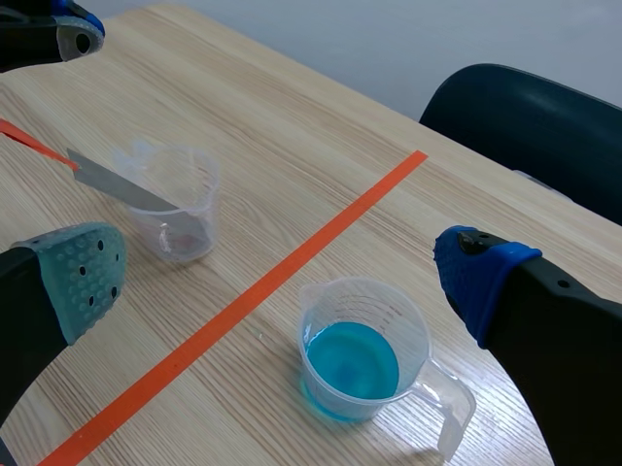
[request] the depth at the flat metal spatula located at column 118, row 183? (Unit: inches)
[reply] 13.4
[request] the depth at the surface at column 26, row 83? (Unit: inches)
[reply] 22.2
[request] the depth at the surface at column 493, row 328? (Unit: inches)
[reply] 3.6
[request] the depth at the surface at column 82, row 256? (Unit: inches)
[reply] 3.6
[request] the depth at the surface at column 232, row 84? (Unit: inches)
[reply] 24.1
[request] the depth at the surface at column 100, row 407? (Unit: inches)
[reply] 11.5
